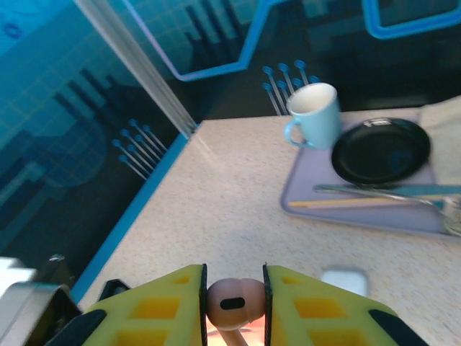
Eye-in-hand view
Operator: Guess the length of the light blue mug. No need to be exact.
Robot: 117 millimeters
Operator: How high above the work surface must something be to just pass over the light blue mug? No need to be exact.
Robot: 105 millimeters
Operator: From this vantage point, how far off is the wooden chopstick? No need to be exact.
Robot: 430 millimeters
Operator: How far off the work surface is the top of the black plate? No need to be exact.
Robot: 26 millimeters
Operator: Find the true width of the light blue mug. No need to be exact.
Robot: 83 millimeters
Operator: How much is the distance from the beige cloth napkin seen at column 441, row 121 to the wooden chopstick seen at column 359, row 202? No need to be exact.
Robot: 182 millimeters
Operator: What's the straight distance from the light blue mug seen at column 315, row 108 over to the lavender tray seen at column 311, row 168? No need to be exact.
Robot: 112 millimeters
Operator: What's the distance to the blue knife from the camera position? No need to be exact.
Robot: 394 millimeters
